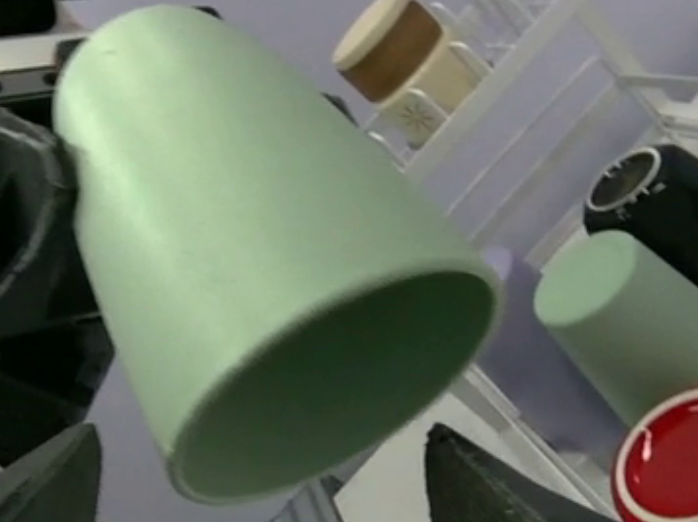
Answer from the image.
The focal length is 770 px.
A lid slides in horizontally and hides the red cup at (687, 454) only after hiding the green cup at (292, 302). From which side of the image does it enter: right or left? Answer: left
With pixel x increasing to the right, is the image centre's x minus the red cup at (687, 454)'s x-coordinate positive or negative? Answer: negative
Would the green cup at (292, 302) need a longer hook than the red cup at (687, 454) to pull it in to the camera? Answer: no
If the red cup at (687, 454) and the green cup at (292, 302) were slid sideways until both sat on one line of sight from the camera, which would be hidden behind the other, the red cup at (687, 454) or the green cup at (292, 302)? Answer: the red cup
